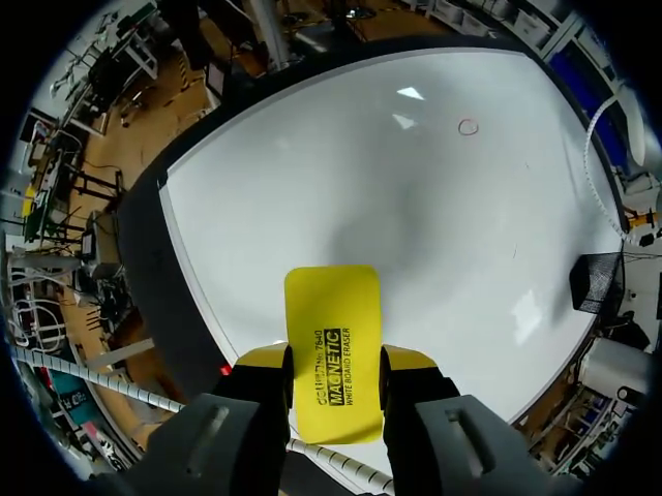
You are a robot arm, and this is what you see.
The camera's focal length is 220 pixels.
### What depth would a depth sensor at the camera report for pixel (x=365, y=283)?
1: 10.5 cm
2: 5.1 cm
1

### What depth would a depth sensor at the camera report for the yellow eraser at (x=333, y=332)?
1: 15.1 cm
2: 23.3 cm
3: 9.8 cm
3

### What depth would a depth sensor at the camera report for pixel (x=260, y=73)?
1: 84.4 cm
2: 126.2 cm
3: 188.7 cm
1

### What depth would a depth sensor at the camera report for pixel (x=322, y=384)?
1: 9.2 cm
2: 33.9 cm
3: 17.6 cm
1

### What depth would a depth sensor at the camera report for pixel (x=262, y=272)?
1: 20.4 cm
2: 10.7 cm
3: 39.1 cm
4: 75.0 cm
1

### What depth would a depth sensor at the camera report for pixel (x=226, y=344)?
1: 93.7 cm
2: 43.5 cm
3: 20.2 cm
3

### distance from camera to pixel (x=227, y=138)?
1: 21.5 cm
2: 13.7 cm
1

